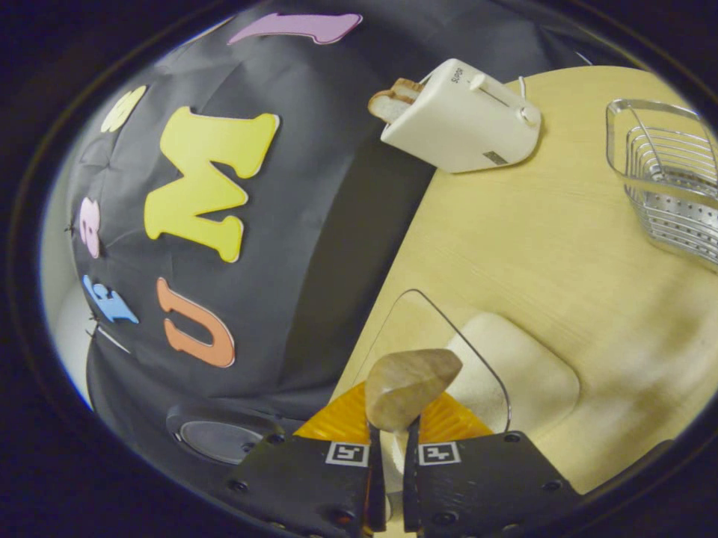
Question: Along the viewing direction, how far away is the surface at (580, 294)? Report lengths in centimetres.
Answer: Approximately 15.2 centimetres

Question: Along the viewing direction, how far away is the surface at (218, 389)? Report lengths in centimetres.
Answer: Approximately 73.8 centimetres

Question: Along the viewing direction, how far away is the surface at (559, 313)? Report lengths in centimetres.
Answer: Approximately 16.8 centimetres

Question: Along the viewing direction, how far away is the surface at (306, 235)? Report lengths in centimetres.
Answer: Approximately 50.6 centimetres

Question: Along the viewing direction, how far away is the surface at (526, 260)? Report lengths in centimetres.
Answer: Approximately 22.7 centimetres

